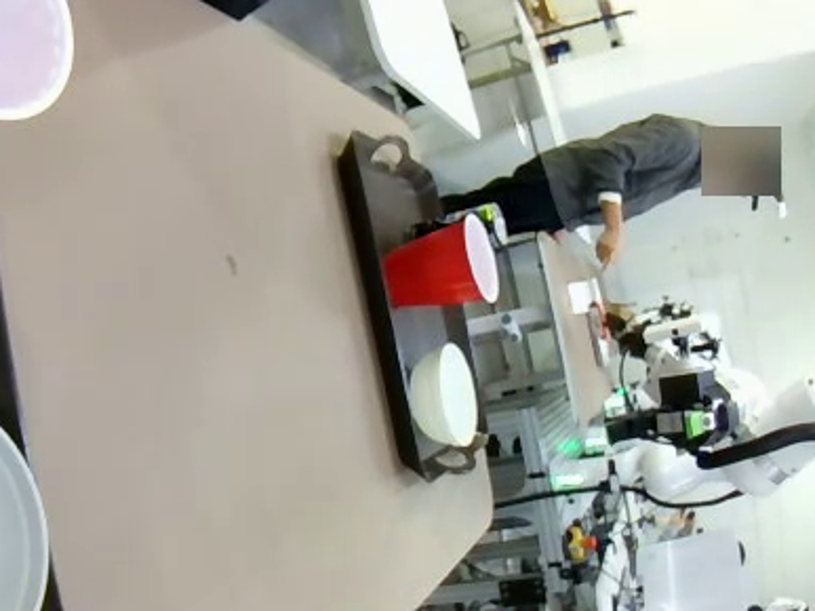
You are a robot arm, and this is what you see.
Does the red cup at (441, 270) fit in 40 millimetres of space side to side? nope
Tell me how long the red cup at (441, 270) is, end to end. 125 millimetres
Could you estimate how far the red cup at (441, 270) is from the camera? 815 millimetres
